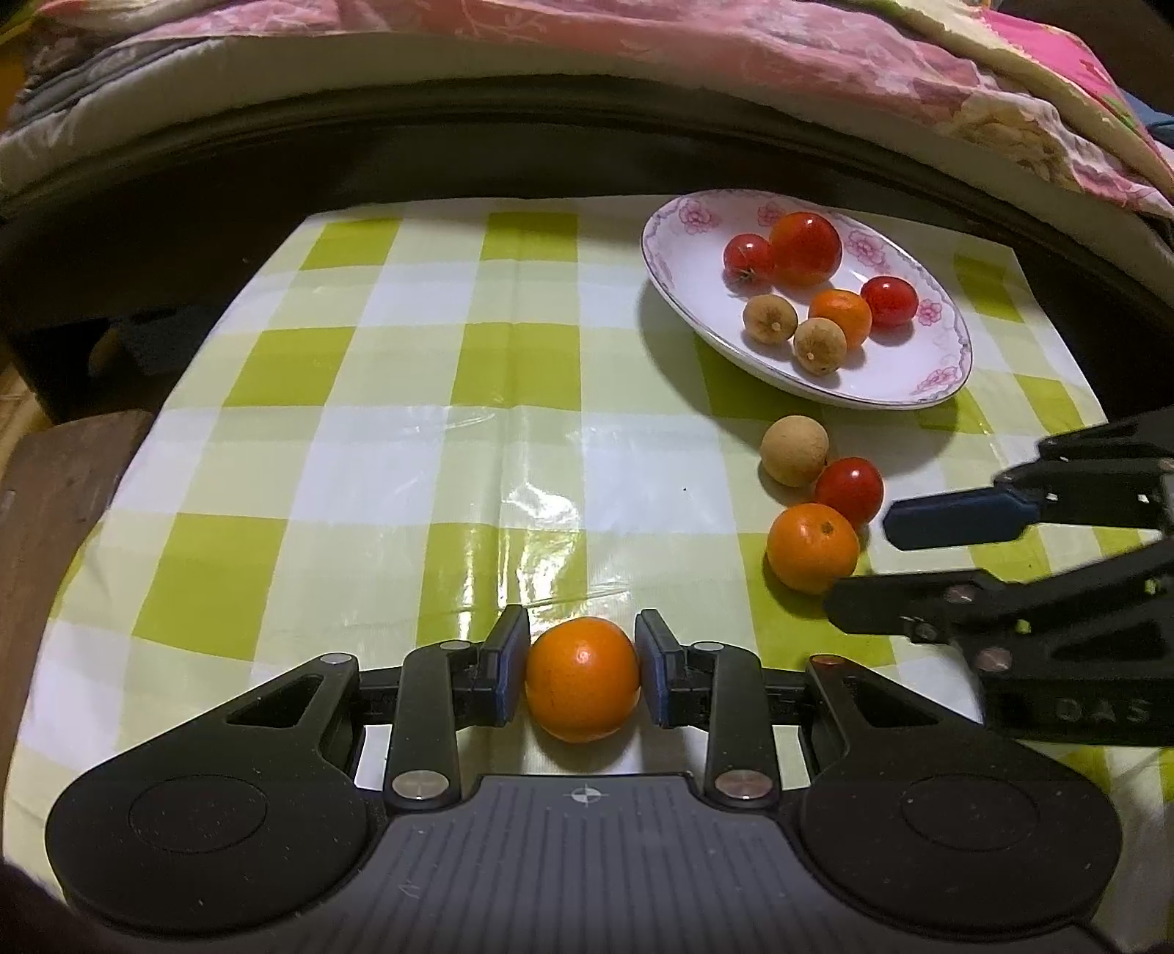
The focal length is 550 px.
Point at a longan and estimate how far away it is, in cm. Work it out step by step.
Location: (793, 450)
Endpoints: (787, 487), (800, 415)
Apparent span = sqrt((800 - 787)^2 + (487 - 415)^2) = 73 px
Actual span: about 2.9 cm
Distance = focal length * actual span / apparent span = 550 * 2.9 / 73 = 21.8 cm
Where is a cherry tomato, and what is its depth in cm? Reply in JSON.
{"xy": [849, 489], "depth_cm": 18.8}
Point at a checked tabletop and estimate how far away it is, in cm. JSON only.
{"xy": [366, 410], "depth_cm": 21.5}
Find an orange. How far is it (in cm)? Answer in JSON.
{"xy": [582, 678], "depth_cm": 12.8}
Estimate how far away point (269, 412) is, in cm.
20.9
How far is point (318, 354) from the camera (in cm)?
23.3
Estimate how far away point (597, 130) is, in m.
0.287
